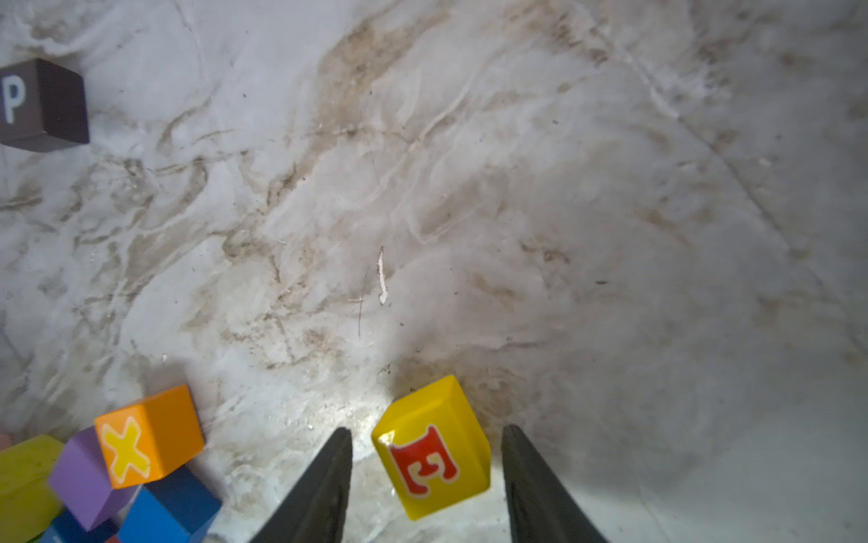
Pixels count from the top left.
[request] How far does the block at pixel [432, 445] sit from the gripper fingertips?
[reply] 7 mm
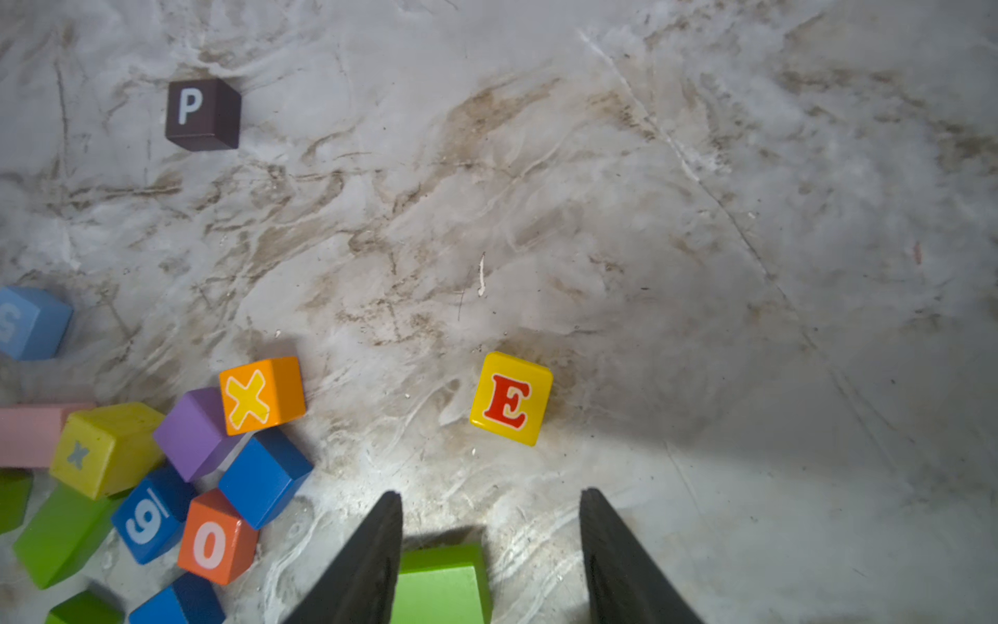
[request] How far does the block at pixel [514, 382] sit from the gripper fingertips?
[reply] 52 mm
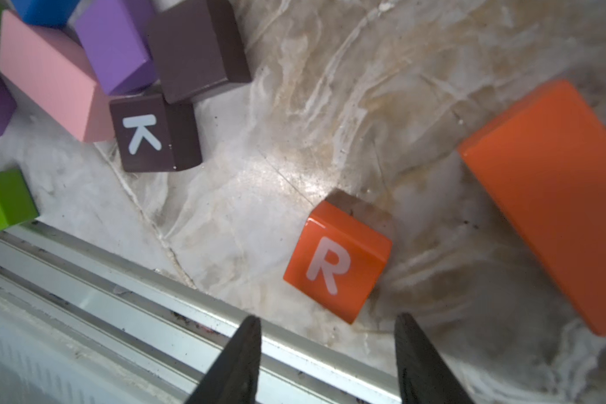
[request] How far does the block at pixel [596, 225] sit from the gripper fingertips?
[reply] 79 mm
